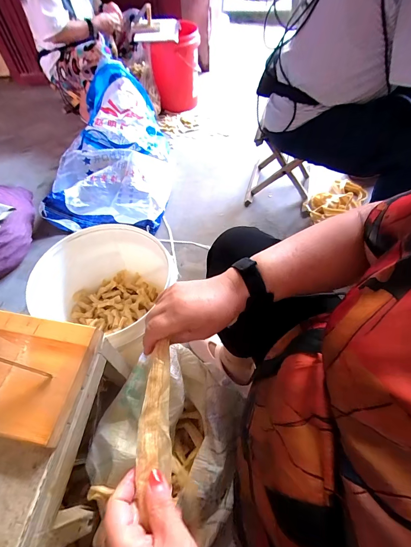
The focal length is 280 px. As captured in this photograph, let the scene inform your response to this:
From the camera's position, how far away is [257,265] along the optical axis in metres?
0.340

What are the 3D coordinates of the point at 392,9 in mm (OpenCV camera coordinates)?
(409, -580, 610)

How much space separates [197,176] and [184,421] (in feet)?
3.613

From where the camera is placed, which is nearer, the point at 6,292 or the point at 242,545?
the point at 242,545

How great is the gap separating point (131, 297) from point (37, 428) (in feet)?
1.532

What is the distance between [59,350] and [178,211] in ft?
2.954

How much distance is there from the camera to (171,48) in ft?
4.603

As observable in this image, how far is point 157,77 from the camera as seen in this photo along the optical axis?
4.979 feet

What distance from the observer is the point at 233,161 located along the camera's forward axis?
141.5cm

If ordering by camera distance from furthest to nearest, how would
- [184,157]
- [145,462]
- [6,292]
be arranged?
[184,157] > [6,292] > [145,462]

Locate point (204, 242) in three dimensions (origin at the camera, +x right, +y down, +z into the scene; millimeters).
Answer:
(-3, -129, 1141)

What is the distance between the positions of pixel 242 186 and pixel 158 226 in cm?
45.0

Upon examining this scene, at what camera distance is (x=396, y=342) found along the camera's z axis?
0.638ft

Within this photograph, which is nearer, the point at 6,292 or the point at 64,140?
the point at 6,292

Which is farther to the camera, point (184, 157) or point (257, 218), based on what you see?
point (184, 157)

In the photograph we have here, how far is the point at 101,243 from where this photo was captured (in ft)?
2.309

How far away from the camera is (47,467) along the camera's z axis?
0.312 metres

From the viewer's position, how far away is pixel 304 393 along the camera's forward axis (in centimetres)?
26.8

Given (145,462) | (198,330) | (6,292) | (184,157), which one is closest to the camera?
(145,462)

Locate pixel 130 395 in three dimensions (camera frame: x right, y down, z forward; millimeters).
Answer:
(-135, 221, 505)

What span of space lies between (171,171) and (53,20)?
869mm

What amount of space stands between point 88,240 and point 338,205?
97.2 cm

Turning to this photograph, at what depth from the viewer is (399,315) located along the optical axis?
0.670 ft
